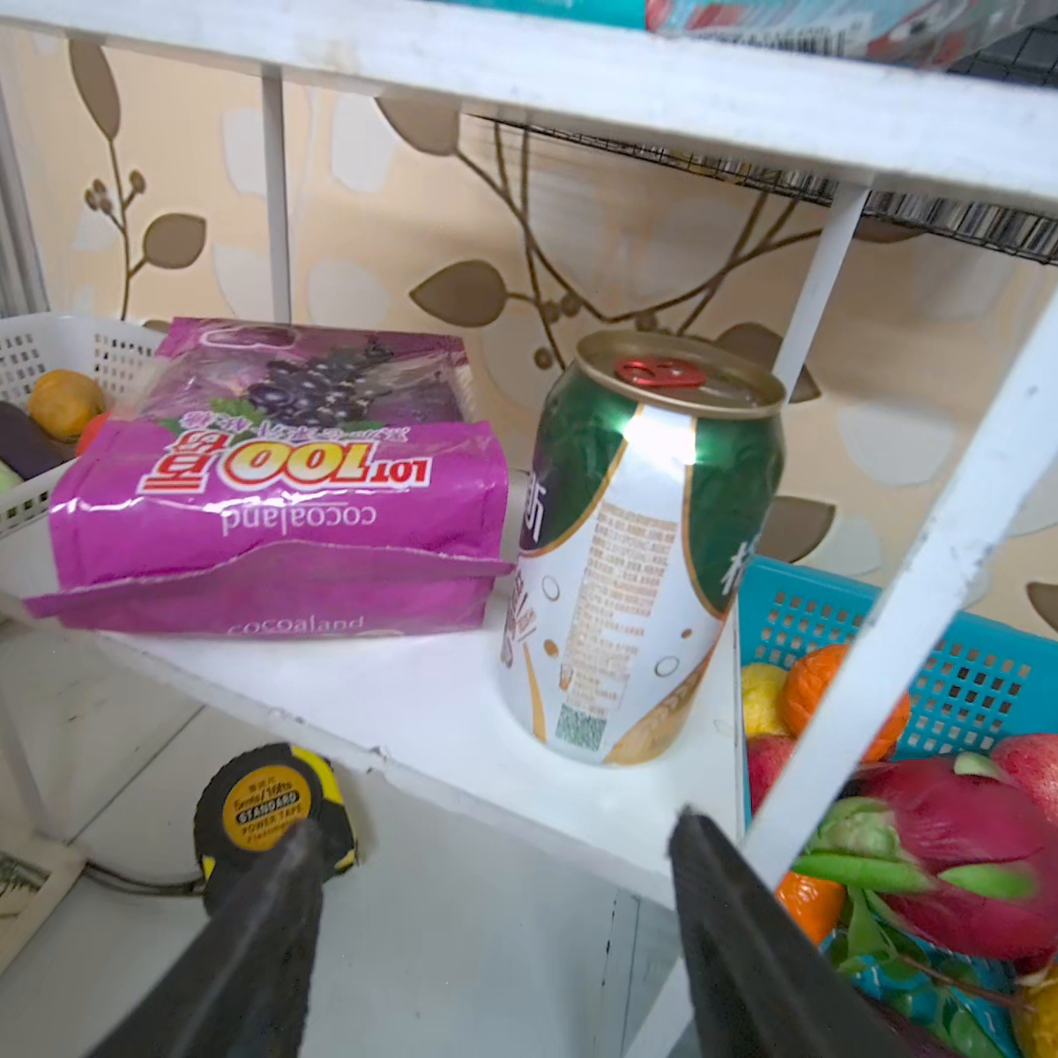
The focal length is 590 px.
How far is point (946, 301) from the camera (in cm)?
40.1
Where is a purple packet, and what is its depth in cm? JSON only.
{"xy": [281, 494], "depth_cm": 17.3}
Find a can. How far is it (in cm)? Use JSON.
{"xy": [658, 460], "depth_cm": 13.7}
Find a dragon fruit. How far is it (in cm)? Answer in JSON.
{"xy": [940, 839], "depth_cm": 28.4}
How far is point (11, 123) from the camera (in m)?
0.552
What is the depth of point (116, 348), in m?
0.610
